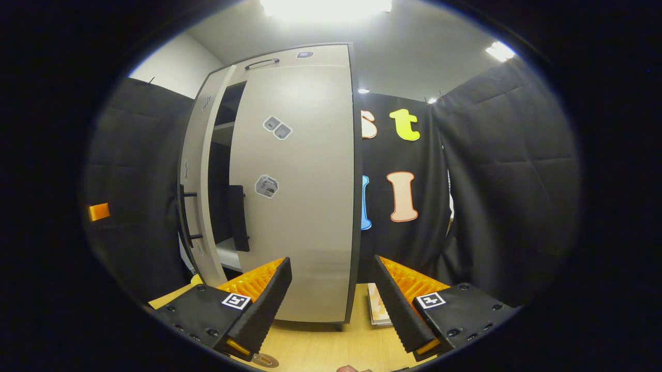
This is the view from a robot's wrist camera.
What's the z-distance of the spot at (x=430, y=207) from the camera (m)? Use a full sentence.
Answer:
In this image, the depth of the spot at (x=430, y=207) is roughly 0.850 m.
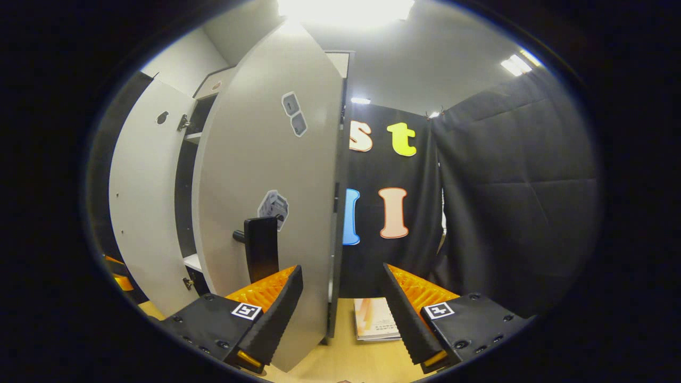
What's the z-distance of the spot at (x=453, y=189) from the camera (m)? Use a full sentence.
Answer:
In this image, the depth of the spot at (x=453, y=189) is roughly 0.781 m.
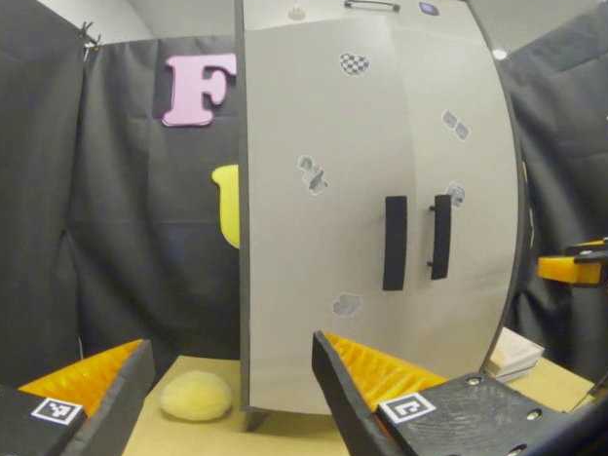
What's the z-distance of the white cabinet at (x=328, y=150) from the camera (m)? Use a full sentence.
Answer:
In this image, the depth of the white cabinet at (x=328, y=150) is roughly 0.457 m.
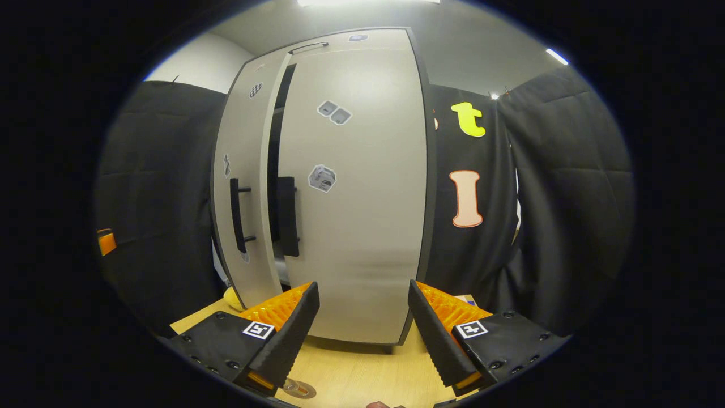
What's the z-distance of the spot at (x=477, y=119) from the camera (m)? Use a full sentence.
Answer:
In this image, the depth of the spot at (x=477, y=119) is roughly 0.785 m.
